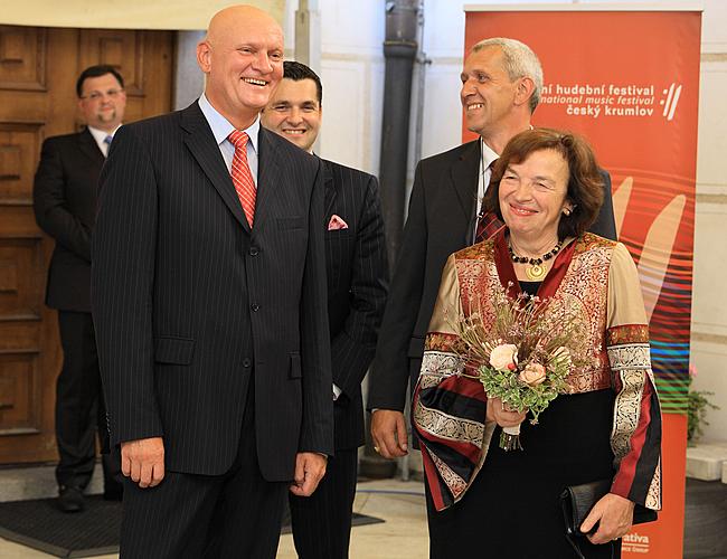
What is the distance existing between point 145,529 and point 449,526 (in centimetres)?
73

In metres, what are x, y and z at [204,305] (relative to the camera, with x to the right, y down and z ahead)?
(-0.35, 0.06, 2.95)

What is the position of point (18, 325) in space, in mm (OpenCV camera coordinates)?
(-1656, 223, 6445)

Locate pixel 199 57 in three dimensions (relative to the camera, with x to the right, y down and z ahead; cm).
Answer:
(-38, -51, 311)

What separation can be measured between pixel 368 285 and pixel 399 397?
0.31 meters

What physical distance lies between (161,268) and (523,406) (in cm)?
85

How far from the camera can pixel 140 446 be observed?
114 inches

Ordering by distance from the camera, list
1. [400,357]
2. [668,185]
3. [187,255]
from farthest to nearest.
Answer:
[668,185], [400,357], [187,255]

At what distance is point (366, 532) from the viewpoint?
19.4 feet

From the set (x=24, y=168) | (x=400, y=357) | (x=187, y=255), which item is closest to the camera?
(x=187, y=255)

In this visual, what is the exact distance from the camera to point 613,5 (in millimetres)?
5270

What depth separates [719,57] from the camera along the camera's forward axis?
19.6ft

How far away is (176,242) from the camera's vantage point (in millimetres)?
2941

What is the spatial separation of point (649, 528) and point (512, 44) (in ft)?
7.18

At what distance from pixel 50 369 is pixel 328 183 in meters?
3.34

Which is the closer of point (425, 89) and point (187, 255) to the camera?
point (187, 255)

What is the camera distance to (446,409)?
3139mm

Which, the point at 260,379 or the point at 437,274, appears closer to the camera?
the point at 260,379

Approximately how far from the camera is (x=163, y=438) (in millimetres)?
2959

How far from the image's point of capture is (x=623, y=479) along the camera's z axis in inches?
119

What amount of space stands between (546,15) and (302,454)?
8.95 ft

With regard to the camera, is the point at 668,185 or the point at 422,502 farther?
the point at 422,502

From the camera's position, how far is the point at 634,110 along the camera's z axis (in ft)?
17.0
